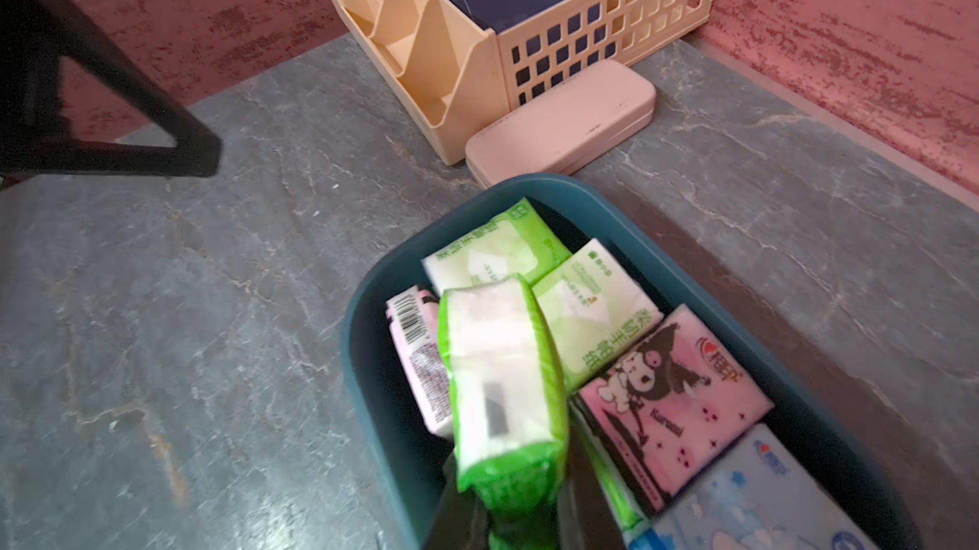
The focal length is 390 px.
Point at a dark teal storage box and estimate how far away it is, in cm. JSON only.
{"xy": [572, 207], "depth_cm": 24.9}
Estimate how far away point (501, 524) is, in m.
0.067
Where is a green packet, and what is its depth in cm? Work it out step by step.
Location: (600, 312)
Opposite edges: (550, 272), (617, 355)
Size in pixels = sqrt((617 - 550)**2 + (355 - 272)**2) = 107 px
Real size ~ 5.2 cm
Distance from the camera = focal length * real size / size in pixels = 390 * 5.2 / 107 = 19.0 cm
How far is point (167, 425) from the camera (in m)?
0.258
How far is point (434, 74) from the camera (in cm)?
37.3
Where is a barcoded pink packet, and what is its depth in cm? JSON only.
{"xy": [412, 309], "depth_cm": 21.7}
